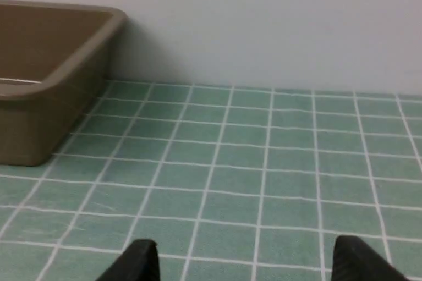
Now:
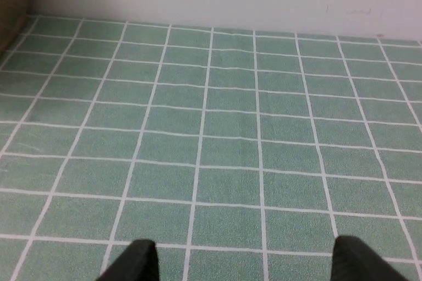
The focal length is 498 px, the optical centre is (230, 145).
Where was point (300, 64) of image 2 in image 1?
[359, 123]
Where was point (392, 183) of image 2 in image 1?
out of view
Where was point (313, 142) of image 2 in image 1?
[373, 202]
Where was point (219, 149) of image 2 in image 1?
[279, 209]
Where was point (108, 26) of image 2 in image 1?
[175, 89]
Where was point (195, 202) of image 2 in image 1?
[256, 263]
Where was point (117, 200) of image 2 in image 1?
[182, 259]
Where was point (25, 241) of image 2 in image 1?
out of view
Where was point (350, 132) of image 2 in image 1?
[411, 193]
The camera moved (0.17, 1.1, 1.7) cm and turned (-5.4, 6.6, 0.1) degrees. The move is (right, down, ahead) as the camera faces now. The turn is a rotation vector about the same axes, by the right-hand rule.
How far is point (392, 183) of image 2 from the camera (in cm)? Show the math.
Same point in image 1: out of view, so can't triangulate
Depth by eye ≈ 37.7 cm
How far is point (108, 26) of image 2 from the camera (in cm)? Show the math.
Same point in image 1: (175, 89)
Lens distortion: small
With the camera's turn undone = (175, 89) rotated by (5.4, -6.6, -0.1) degrees = (114, 39)
Disparity in y = 39 - 26 = 13 px
Pixels from centre = 39 - 145 = -106 px
Depth = (focal length * move down - pixels from centre * move ahead) / disparity = (498 * 1.1 - (-106) * 1.7) / 13 = (547.8 - (-180.2)) / 13 = 728 / 13 = 56.0 cm
